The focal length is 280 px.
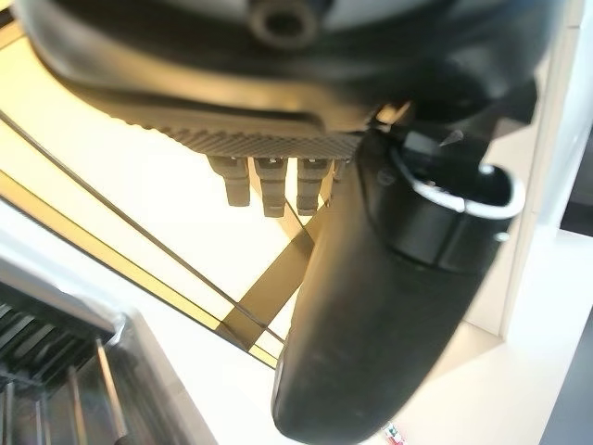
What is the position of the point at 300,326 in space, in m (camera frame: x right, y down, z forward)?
(-0.002, 0.025, 0.078)

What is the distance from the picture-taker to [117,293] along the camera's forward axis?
1.116 ft

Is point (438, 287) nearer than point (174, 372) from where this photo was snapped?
Yes

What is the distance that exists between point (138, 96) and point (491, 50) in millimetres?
60

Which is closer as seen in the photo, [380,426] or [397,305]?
[397,305]

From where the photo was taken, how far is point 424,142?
0.055 metres

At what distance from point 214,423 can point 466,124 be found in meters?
0.303

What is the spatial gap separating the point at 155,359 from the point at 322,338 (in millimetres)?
298

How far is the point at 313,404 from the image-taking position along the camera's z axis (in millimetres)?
82

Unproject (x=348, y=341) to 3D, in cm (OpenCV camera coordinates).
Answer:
(1.0, 2.6, 6.9)

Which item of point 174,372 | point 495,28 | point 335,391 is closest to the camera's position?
point 495,28

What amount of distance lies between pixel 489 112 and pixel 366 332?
5.1 cm

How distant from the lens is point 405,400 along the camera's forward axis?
0.078m

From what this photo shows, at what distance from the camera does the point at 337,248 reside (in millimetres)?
63

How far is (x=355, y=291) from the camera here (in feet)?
0.206

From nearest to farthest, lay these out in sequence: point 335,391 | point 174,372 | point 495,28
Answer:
point 495,28, point 335,391, point 174,372

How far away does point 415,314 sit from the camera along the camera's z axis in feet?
0.201

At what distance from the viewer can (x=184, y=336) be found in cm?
39.0

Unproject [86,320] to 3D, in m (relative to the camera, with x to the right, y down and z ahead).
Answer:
(-0.233, 0.089, 0.298)

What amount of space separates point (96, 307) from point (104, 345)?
0.042m

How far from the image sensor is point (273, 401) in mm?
103
